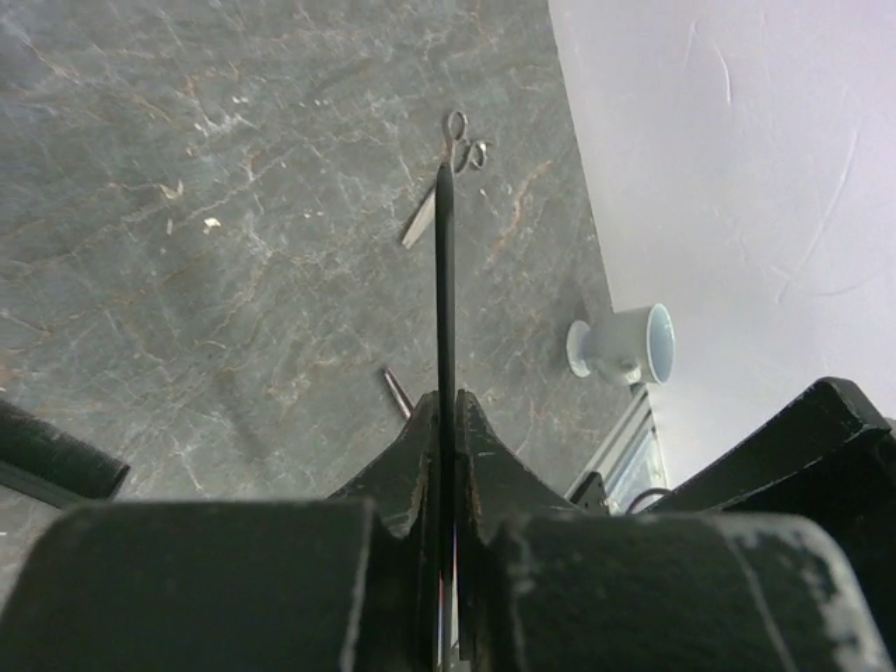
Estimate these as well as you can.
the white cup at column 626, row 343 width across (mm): 78
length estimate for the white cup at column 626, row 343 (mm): 115
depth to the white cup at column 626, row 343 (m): 0.557
